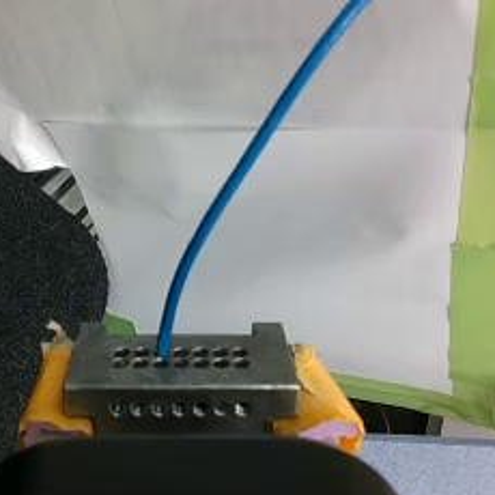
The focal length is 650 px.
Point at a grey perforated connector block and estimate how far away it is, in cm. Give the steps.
Location: (220, 388)
Opposite edges: (67, 380), (295, 377)
Size in pixels = √((295 − 67)² + (380 − 377)²) = 228 px
True size ≈ 4.1 cm
Distance = focal length × true size ÷ size in pixels = 650 × 4.1 ÷ 228 = 11.7 cm
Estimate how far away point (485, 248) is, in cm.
33.3
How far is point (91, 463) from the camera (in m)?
0.080
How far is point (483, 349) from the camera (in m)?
0.379
